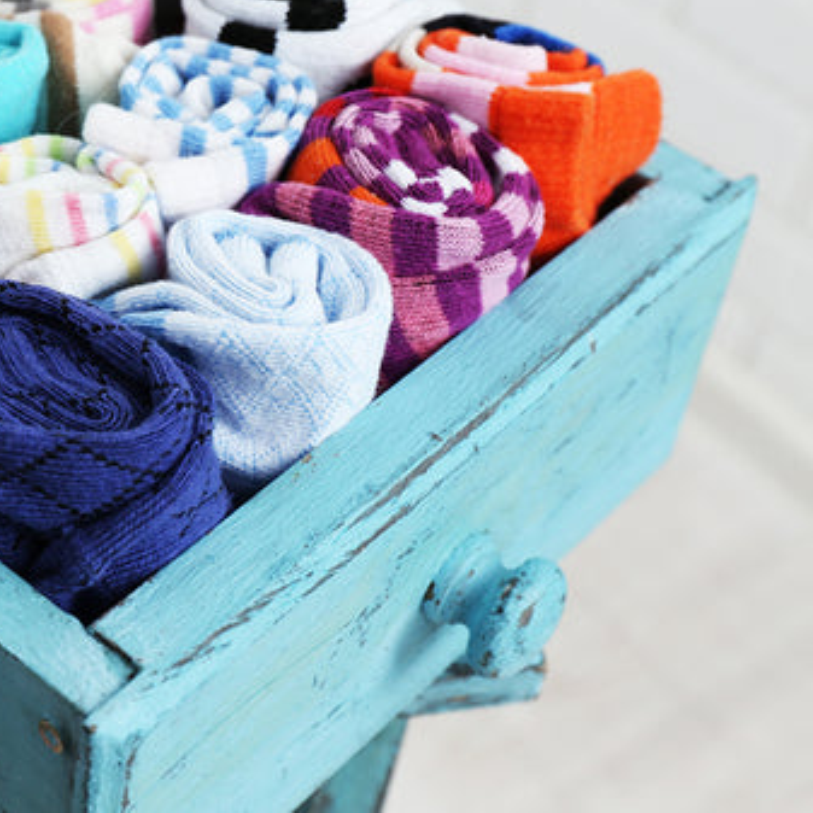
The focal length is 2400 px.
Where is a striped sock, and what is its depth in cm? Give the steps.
Location: (416, 211)
Endpoints: (317, 112), (502, 297)
Apparent size = √((502 - 317)² + (297 - 112)²) = 262 px
Real size ≈ 7.1 cm
Depth = focal length × real size / apparent size = 2400 × 7.1 / 262 = 65.0 cm
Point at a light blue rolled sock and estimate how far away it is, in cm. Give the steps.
Location: (268, 331)
Endpoints: (201, 213), (326, 435)
Apparent size = √((326 - 201)² + (435 - 213)²) = 255 px
Real size ≈ 6.5 cm
Depth = focal length × real size / apparent size = 2400 × 6.5 / 255 = 61.2 cm
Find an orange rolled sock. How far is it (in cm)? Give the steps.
Location: (536, 109)
Endpoints: (413, 32), (635, 170)
Apparent size = √((635 - 413)² + (170 - 32)²) = 261 px
Real size ≈ 7.5 cm
Depth = focal length × real size / apparent size = 2400 × 7.5 / 261 = 69.0 cm
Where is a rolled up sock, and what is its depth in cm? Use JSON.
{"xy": [59, 442], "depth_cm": 55.3}
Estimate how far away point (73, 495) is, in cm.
56.1
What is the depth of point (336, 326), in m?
0.601
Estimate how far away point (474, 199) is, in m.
0.653
